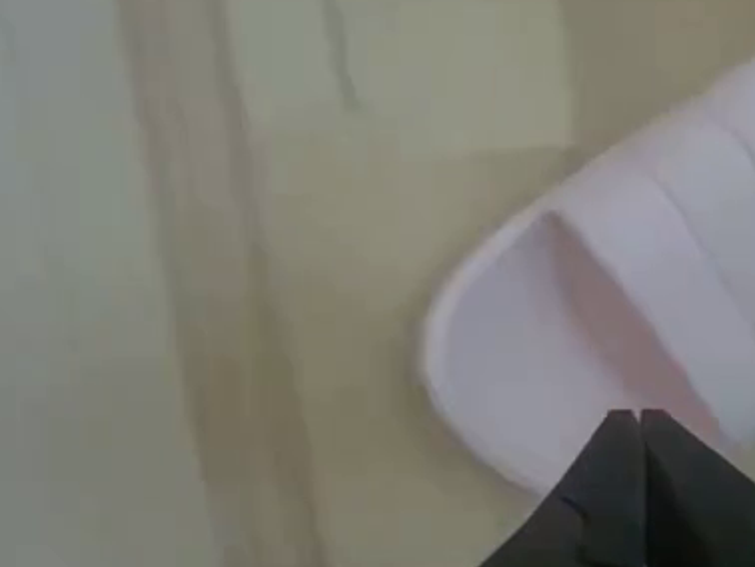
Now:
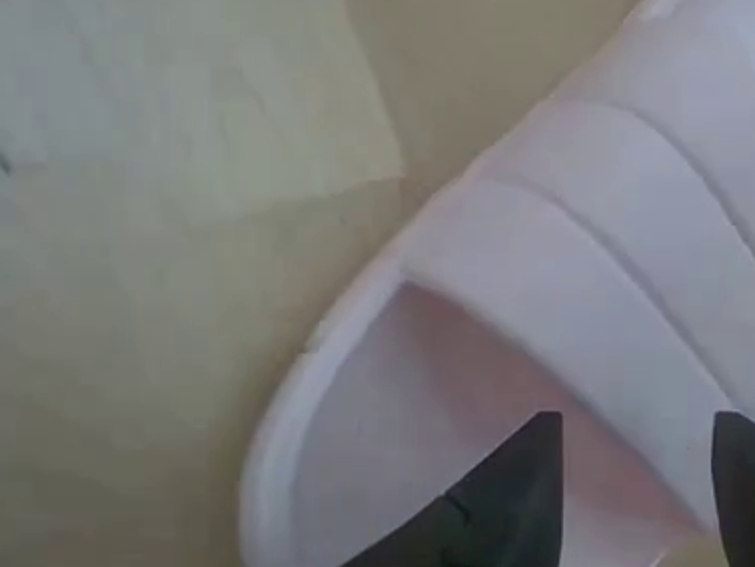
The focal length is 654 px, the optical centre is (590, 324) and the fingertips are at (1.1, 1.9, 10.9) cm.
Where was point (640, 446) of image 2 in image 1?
[686, 370]
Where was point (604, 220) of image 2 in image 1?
[689, 206]
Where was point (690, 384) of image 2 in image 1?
[733, 335]
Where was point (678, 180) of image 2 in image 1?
[749, 188]
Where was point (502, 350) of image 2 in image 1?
[610, 280]
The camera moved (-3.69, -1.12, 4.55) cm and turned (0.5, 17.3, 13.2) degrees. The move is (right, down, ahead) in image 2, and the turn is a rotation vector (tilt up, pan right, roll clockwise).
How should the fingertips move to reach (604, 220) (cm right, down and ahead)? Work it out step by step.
Same point in image 1: (689, 206)
Lens distortion: small
Without the rotation = (689, 206) rotated by (-0.5, -17.3, -13.2) degrees = (463, 214)
Disparity in x = 463 − 604 = -141 px
Pixels from centre = 463 − 590 = -127 px
Depth = (focal length × move right − pixels from centre × move ahead) / disparity = (654 × (-3.69) − (-127) × 4.55) / (-141) = (-2413.26 − (-577.85)) / (-141) = -1835.41 / (-141) = 13.0 cm
Right of the camera = (x − centre x) × depth / focal length = (604 − 590) × 13.0 / 654 = 0.3 cm
Down from the camera = (y − centre y) × depth / focal length = (220 − 324) × 13.0 / 654 = -2.1 cm
Offset = (right, down, depth) − fingertips = (0.3, -2.1, 13.0) − (1.1, 1.9, 10.9) = (-0.8, -4.0, 2.1) cm
If I closed now, would that point be between the fingertips? no
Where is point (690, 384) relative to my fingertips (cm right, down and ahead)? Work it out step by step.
Same point in image 1: (733, 335)
Lens distortion: small
Without the rotation = (733, 335) rotated by (-0.5, -17.3, -13.2) degrees = (534, 331)
Disparity in x = 534 − 690 = -156 px
Pixels from centre = 534 − 590 = -56 px
Depth = (focal length × move right − pixels from centre × move ahead) / disparity = (654 × (-3.69) − (-56) × 4.55) / (-156) = (-2413.26 − (-254.8)) / (-156) = -2158.46 / (-156) = 13.8 cm
Right of the camera = (x − centre x) × depth / focal length = (690 − 590) × 13.8 / 654 = 2.1 cm
Down from the camera = (y − centre y) × depth / focal length = (384 − 324) × 13.8 / 654 = 1.3 cm
Offset = (right, down, depth) − fingertips = (2.1, 1.3, 13.8) − (1.1, 1.9, 10.9) = (1.0, -0.6, 2.9) cm
If I closed now, would that point be between the fingertips? no
